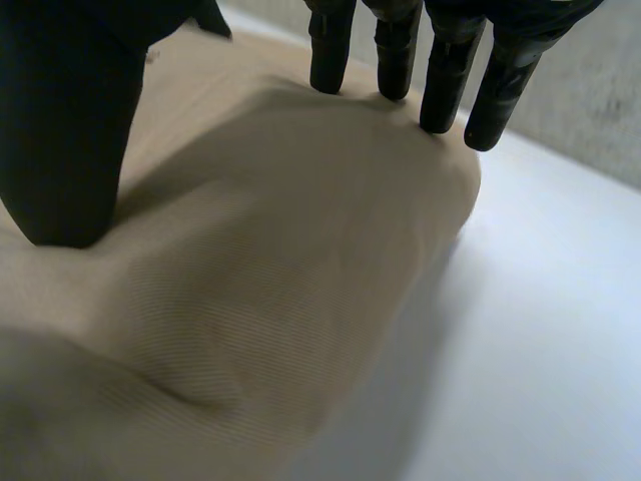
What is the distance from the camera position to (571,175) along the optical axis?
452mm

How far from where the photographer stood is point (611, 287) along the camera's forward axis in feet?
0.809

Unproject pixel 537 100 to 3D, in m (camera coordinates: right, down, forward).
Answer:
(0.291, -0.180, 0.516)

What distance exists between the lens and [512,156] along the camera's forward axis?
0.446 m

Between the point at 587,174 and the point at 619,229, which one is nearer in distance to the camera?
the point at 619,229

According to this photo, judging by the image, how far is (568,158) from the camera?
1.626 feet

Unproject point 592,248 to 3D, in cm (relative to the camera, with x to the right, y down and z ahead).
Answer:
(19.9, 0.8, 28.2)

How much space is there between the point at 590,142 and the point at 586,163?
0.027 m

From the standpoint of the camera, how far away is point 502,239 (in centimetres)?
26.2

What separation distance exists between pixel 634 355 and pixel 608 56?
1.335 ft

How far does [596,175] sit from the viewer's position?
1.548 ft

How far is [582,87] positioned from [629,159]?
0.344ft

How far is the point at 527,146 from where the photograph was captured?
1.635 ft

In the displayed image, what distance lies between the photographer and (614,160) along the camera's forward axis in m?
0.484

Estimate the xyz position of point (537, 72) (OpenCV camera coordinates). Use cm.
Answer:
(28.6, -21.3, 50.6)

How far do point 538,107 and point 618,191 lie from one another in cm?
14.9

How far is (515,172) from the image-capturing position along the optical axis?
0.396 m

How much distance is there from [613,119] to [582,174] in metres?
0.084
